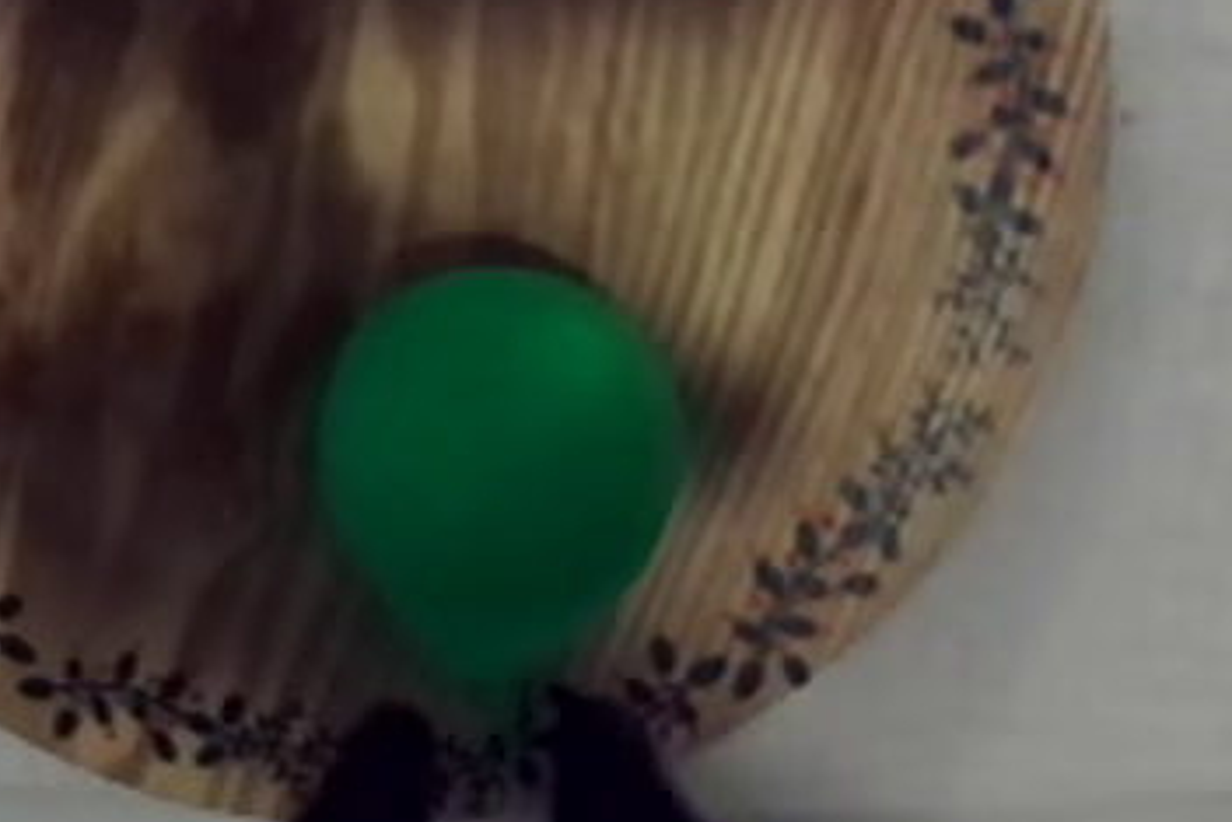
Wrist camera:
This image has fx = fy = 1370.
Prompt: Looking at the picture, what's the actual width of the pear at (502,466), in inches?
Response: Approximately 2.5in.

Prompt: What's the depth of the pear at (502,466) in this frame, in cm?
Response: Approximately 22.5cm.

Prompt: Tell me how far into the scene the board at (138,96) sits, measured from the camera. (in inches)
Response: Approximately 10.0in.

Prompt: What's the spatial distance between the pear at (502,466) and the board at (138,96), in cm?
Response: Approximately 10.6cm.

